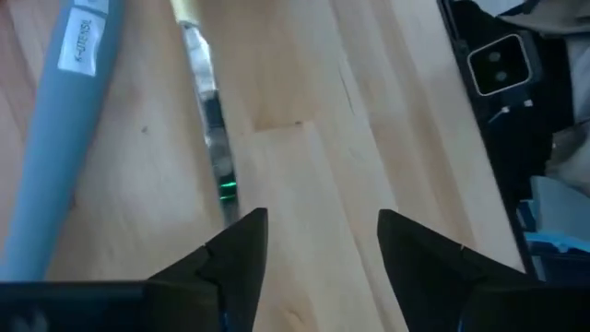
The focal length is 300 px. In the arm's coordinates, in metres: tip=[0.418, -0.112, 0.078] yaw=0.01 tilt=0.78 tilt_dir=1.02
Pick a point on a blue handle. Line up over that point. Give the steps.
Blue handle: at (80, 55)
Where the gripper would land: (264, 232)
Gap right in the picture ~ -0.091 m
Gap up in the picture ~ 0.065 m
Picture right, in the arm's axes = (cos(yaw), sin(yaw)) = (cos(0.01), sin(0.01)) = (1.000, 0.010)
Picture up, in the arm's axes = (-sin(yaw), cos(yaw)) = (-0.010, 1.000)
Move = gap right * picture right + gap up * picture up = -0.091 * (1.000, 0.010) + 0.065 * (-0.010, 1.000) = (-0.092, 0.064) m
Target = tip + move = (0.418, -0.112) + (-0.092, 0.064) = (0.326, -0.048) m
Distance to move = sqrt((-0.092)**2 + 0.064**2) = 0.112 m
Lined up before moving (within 0.02 m)? 0.112 >= 0.02, so no
